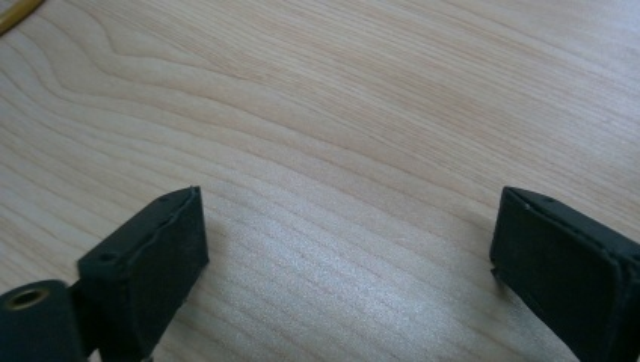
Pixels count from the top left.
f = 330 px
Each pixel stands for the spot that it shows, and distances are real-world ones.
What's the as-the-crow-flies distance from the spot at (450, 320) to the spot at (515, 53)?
Best guess: 11.3 cm.
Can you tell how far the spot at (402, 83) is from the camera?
13.0 cm.
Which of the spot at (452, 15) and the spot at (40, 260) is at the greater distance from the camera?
The spot at (452, 15).
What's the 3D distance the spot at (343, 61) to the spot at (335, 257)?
Approximately 8.2 cm.
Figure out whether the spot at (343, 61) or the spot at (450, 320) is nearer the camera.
Going with the spot at (450, 320).
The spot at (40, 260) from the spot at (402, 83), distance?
Roughly 13.8 cm.
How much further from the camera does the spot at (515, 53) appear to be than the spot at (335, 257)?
Looks like 3.7 cm.
